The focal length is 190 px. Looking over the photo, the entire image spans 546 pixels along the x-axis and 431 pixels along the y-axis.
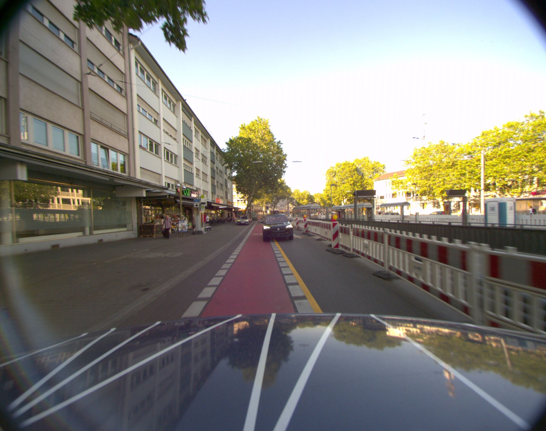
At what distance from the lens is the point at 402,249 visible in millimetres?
3685

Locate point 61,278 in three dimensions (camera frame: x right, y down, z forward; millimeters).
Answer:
(-5809, 1661, 5249)

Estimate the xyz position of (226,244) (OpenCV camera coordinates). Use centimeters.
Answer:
(-296, 164, 1197)

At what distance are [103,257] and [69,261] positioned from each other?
3.22 ft

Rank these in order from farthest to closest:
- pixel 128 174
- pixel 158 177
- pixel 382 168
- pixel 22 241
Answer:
pixel 382 168
pixel 158 177
pixel 128 174
pixel 22 241

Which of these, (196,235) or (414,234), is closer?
(414,234)

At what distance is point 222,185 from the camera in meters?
42.8

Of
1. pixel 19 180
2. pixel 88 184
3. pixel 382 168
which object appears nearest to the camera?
pixel 19 180

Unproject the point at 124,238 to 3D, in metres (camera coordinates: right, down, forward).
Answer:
(-10.19, 1.45, 13.05)

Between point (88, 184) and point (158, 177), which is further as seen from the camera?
point (158, 177)

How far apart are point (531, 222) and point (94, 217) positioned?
27.9m

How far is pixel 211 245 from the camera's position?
11.2m

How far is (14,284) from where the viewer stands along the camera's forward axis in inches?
188

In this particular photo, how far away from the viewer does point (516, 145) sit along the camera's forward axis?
3229cm

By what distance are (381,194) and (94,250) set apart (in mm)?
68747

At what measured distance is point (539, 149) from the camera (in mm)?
29523

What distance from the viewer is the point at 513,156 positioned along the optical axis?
103 feet

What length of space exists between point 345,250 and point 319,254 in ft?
3.70

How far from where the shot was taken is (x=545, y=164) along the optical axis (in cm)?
3053

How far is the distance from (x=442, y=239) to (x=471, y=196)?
52.5 m

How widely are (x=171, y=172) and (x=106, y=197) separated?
6716mm

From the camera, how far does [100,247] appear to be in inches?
401
